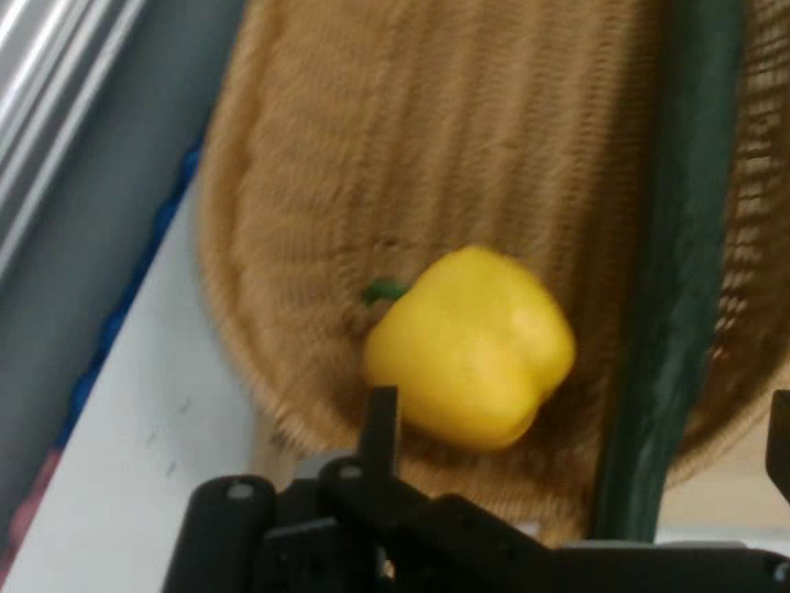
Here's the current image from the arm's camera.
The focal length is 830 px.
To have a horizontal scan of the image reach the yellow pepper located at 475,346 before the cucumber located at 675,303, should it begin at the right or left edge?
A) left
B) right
A
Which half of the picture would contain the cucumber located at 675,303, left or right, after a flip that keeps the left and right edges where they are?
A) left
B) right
B
